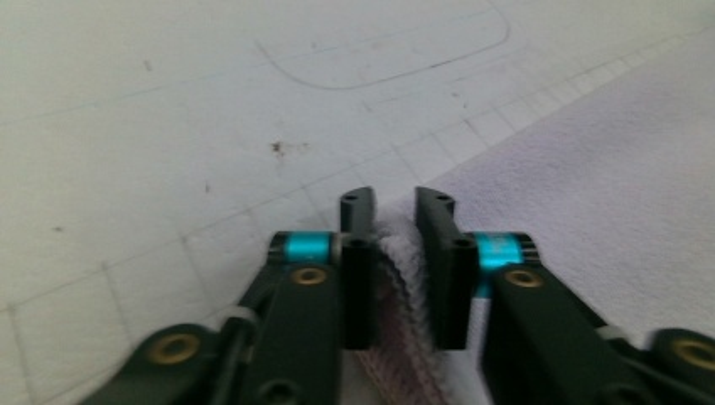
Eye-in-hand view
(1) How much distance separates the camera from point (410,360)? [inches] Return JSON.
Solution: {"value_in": 3.2}
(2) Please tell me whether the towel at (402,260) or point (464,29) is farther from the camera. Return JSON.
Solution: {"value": "point (464,29)"}
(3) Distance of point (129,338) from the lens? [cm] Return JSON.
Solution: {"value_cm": 8.9}
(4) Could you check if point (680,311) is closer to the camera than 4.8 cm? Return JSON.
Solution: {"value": false}
